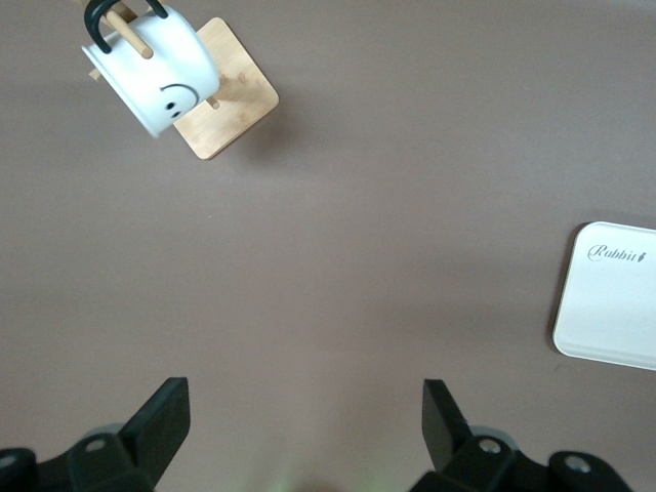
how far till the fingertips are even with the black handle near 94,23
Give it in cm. 17.4 centimeters from the fingertips.
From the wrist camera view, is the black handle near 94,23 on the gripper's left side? yes
